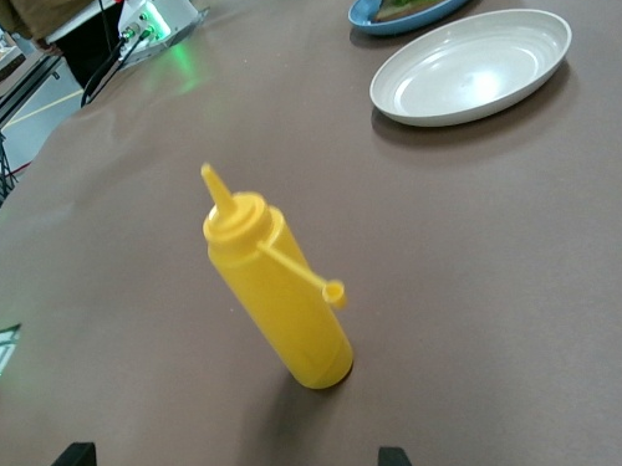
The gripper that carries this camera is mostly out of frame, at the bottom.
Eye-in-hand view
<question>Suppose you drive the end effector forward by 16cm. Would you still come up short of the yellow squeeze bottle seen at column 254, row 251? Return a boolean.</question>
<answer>false</answer>
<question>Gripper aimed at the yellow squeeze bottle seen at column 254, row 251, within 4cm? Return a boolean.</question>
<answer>false</answer>
